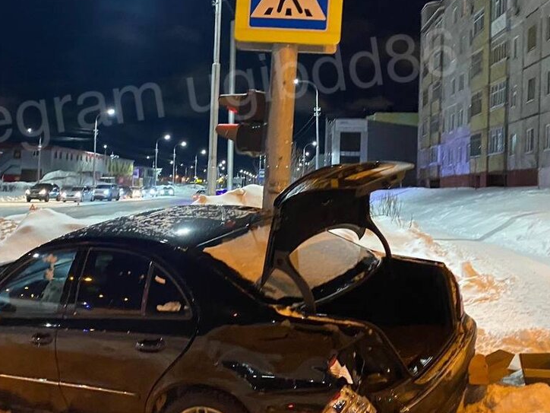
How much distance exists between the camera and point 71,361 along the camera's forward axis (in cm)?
358

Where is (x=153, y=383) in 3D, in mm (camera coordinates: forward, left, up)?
(3331, 671, -972)

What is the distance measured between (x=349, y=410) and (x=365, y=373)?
20 centimetres

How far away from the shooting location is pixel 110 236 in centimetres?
374

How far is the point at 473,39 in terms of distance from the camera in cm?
4129

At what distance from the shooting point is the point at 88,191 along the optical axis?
1912 inches

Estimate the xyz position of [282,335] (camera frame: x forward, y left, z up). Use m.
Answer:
(3.07, -0.04, -0.64)

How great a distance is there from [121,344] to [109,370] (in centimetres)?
19

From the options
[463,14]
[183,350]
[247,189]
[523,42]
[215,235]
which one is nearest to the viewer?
[183,350]

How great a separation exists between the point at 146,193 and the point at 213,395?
70.5 metres

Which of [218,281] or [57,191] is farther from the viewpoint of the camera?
[57,191]

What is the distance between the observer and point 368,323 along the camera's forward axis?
125 inches

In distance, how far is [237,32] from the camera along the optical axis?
5.01 meters

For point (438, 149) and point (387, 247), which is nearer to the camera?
point (387, 247)

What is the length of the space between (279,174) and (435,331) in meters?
1.80

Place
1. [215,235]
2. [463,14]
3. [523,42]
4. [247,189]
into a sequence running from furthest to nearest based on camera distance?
[463,14] → [523,42] → [247,189] → [215,235]

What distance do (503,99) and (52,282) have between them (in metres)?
36.5

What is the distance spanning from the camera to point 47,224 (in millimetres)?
10391

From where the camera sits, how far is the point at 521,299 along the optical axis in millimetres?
7225

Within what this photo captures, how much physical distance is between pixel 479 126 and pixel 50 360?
39.5m

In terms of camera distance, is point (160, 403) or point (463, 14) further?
point (463, 14)

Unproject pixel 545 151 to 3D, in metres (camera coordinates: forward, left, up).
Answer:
(30.82, -13.35, 2.75)

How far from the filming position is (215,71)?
19669 mm
